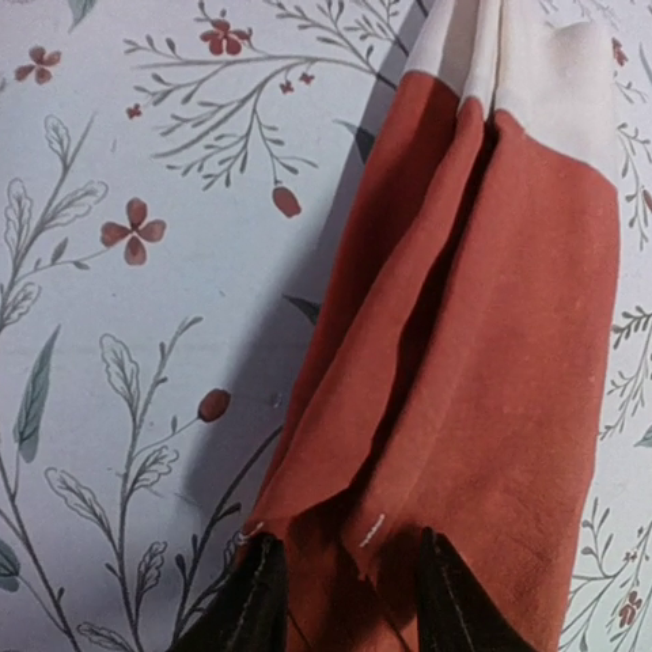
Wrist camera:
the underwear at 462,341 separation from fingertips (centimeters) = 5
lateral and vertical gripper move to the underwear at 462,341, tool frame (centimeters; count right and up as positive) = (2, 4)
